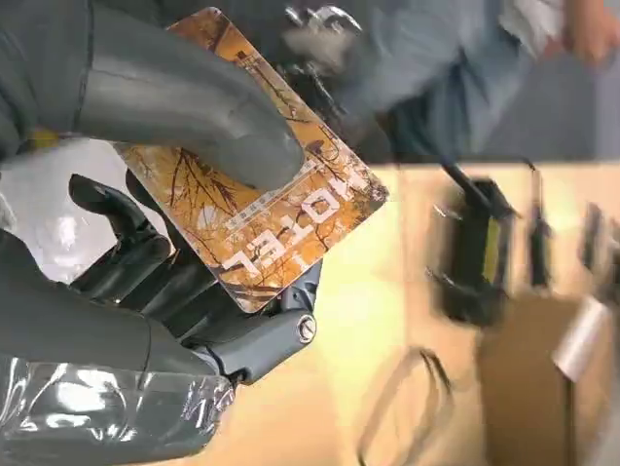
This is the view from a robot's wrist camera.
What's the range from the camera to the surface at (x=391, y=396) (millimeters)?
Roughly 458 millimeters
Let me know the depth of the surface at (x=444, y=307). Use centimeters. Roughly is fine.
Roughly 52 centimeters
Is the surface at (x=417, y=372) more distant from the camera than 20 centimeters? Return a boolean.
True
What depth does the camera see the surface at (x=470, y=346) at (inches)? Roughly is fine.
Roughly 23 inches
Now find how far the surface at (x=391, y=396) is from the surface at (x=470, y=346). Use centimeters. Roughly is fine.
Roughly 17 centimeters
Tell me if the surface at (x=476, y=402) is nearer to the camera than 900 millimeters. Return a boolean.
True
